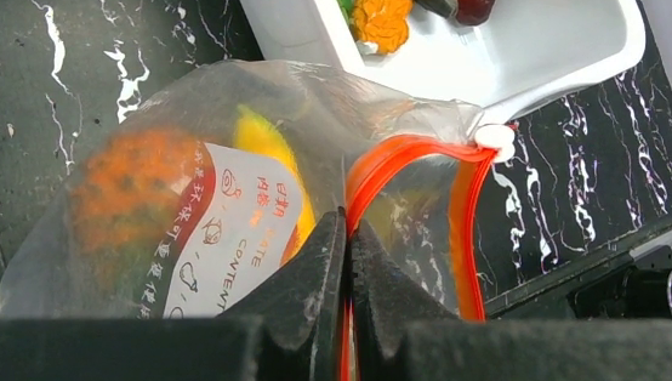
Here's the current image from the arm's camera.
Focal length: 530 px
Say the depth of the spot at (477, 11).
Approximately 50 centimeters
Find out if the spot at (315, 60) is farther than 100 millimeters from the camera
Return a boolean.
True
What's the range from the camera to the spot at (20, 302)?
Approximately 31 centimeters
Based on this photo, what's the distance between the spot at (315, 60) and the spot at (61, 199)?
Approximately 18 centimeters
